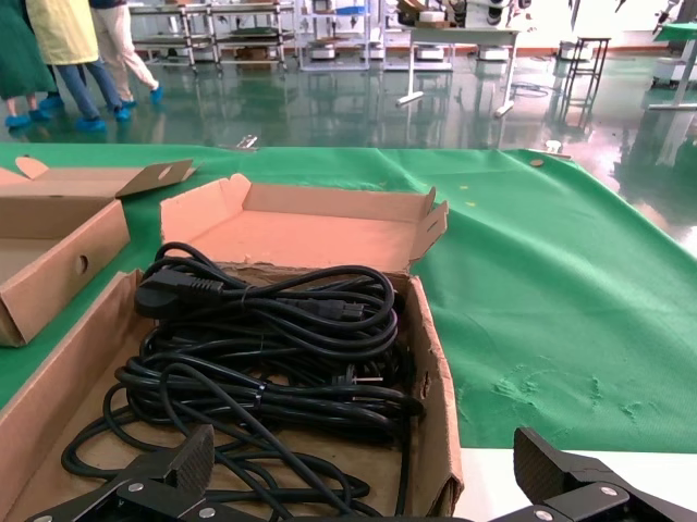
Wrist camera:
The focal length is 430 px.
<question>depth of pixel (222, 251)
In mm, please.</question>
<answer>Approx. 423mm.</answer>
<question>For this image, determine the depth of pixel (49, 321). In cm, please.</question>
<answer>Approx. 36.6cm.</answer>
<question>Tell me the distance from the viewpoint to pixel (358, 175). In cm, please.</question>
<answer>Approx. 63.5cm.</answer>
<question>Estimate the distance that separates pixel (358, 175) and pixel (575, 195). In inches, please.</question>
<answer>Approx. 11.8in.</answer>
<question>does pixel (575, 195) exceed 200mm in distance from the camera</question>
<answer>Yes.</answer>
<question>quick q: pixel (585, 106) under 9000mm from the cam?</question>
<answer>Yes.</answer>
